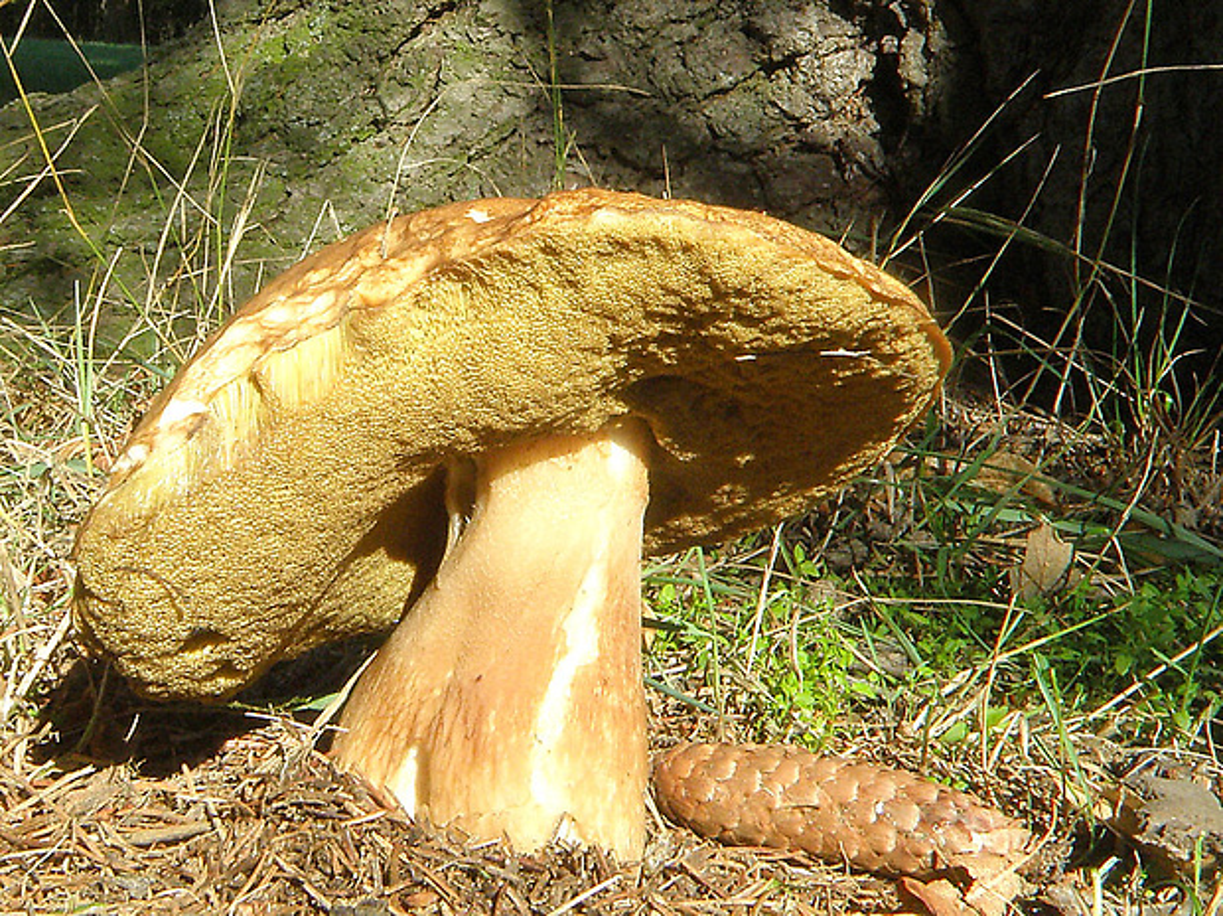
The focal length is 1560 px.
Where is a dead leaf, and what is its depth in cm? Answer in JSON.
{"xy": [1042, 565], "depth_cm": 58.7}
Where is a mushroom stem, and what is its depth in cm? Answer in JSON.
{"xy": [521, 658], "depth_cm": 45.4}
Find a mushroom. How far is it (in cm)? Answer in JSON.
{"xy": [496, 480], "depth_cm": 46.4}
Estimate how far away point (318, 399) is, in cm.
37.5
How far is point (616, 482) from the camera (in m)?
0.472
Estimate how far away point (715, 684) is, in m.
0.543
